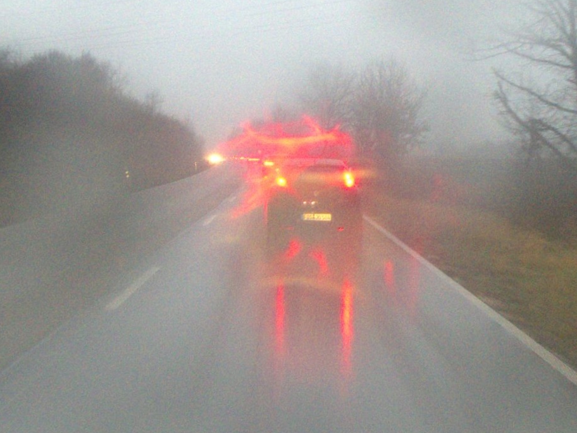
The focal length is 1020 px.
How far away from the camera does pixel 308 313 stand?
16.6 meters

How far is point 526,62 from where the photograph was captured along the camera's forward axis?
36074 mm

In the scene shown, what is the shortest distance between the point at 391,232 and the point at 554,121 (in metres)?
21.4

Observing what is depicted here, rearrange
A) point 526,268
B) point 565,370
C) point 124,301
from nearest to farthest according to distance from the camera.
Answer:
point 565,370 < point 124,301 < point 526,268

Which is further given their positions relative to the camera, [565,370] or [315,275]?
[315,275]

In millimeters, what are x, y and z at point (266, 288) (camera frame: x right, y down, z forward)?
(-353, 1110, 16569)

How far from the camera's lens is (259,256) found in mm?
16553

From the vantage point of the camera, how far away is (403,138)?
6612cm

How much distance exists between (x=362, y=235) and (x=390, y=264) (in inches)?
25.3

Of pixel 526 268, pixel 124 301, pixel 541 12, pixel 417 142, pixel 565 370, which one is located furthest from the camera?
pixel 417 142

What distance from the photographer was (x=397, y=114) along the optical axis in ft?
217

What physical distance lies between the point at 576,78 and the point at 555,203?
11376mm

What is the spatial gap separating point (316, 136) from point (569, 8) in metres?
20.1

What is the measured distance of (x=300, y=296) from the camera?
54.5 feet

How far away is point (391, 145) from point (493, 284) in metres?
54.1

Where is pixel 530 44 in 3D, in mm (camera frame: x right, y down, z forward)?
(8008, -5420, 33389)

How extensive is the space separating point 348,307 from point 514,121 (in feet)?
66.6

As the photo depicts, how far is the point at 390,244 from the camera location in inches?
660

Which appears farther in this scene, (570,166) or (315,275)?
(570,166)

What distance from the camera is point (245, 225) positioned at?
55.2ft

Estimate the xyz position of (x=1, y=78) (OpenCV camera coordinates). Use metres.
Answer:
(-12.05, -5.54, 42.94)

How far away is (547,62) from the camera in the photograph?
35852 millimetres

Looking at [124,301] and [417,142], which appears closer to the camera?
[124,301]
